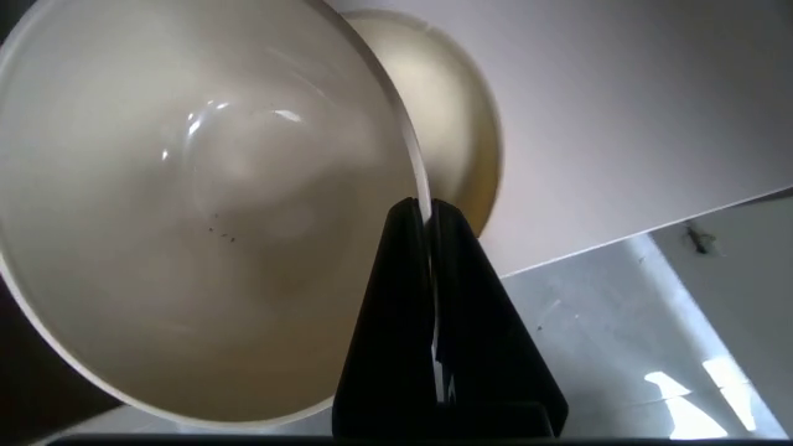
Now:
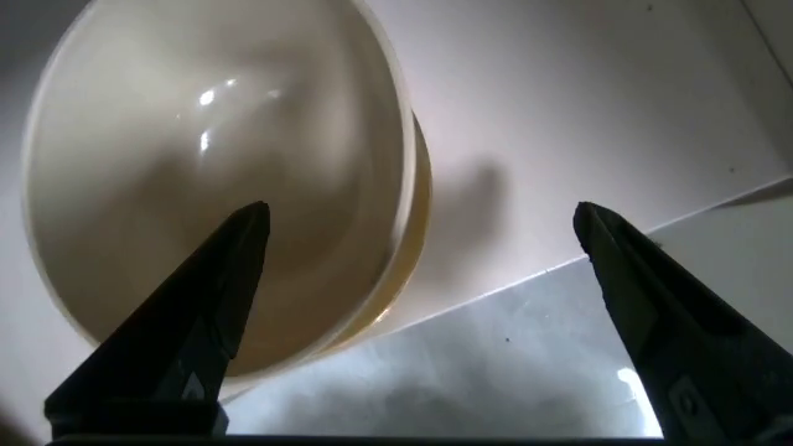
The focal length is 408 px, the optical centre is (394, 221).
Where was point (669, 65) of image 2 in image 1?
[742, 47]
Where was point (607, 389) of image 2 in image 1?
[641, 386]
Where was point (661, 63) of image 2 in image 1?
[732, 45]
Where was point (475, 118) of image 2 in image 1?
[535, 97]
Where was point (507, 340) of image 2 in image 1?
[539, 328]
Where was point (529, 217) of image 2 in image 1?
[585, 195]
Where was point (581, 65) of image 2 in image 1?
[647, 46]
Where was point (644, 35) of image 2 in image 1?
[717, 16]
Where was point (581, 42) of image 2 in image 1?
[649, 24]
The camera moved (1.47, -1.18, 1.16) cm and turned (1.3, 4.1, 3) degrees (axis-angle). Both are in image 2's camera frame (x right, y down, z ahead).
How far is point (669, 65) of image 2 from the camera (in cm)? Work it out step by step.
In image 1: (742, 47)
Lens distortion: small
With the camera's turn undone = (742, 47) rotated by (-1.3, -4.1, -3) degrees = (683, 51)
Disparity in x = 683 − 669 = 14 px
Pixels from centre = 683 − 394 = 289 px
Depth = (focal length × move right − pixels from centre × move ahead) / disparity = (408 × 1.47 − 289 × 1.16) / 14 = (599.76 − 335.24) / 14 = 264.52 / 14 = 18.9 cm
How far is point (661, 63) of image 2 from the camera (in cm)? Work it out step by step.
In image 1: (732, 45)
Lens distortion: small
With the camera's turn undone = (732, 45) rotated by (-1.3, -4.1, -3) degrees = (674, 49)
Disparity in y = 49 − 63 = -14 px
Pixels from centre = 49 − 221 = -172 px
Depth = (focal length × move down − pixels from centre × move ahead) / disparity = (408 × (-1.18) − (-172) × 1.16) / (-14) = (-481.44 − (-199.52)) / (-14) = -281.92 / (-14) = 20.1 cm
